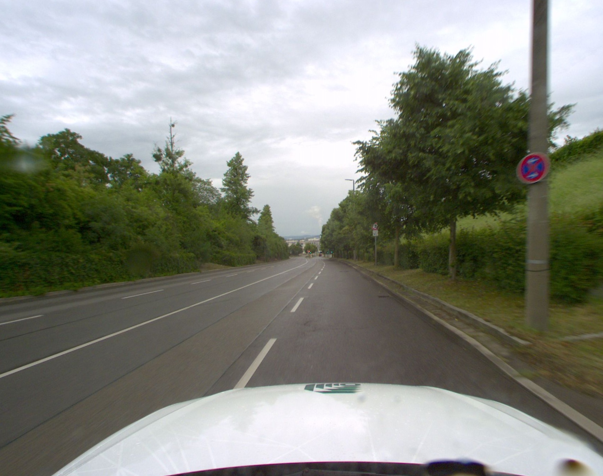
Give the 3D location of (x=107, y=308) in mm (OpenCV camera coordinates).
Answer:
(-5615, 2046, 10460)

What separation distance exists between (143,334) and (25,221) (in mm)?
13305

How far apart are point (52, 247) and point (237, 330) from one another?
1258 cm

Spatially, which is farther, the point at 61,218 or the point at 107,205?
the point at 107,205

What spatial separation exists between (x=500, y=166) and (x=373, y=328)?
18.2 ft

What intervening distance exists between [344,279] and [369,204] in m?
4.45

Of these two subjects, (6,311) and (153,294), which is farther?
(153,294)

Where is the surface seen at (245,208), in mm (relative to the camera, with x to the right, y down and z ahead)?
(-8724, -4502, 56037)

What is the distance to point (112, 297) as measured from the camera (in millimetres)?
13054

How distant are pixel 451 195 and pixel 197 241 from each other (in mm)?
25912

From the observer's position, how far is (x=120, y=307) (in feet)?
34.8

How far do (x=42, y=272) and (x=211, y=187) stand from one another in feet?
182

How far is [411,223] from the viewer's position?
20742 mm

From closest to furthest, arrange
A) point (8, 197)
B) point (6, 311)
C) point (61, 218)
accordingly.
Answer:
point (6, 311) < point (8, 197) < point (61, 218)

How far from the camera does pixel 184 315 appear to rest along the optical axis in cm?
894

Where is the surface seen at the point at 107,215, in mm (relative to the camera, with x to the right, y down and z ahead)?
(-9851, -1077, 18577)

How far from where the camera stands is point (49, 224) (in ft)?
50.9

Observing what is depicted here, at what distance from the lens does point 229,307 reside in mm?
9947

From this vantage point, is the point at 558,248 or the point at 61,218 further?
the point at 61,218

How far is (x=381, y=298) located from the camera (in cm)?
1112

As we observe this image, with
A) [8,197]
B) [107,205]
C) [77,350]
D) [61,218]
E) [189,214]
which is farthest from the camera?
[189,214]

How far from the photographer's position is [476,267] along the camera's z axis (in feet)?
35.4

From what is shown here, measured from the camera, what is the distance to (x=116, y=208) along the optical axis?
745 inches
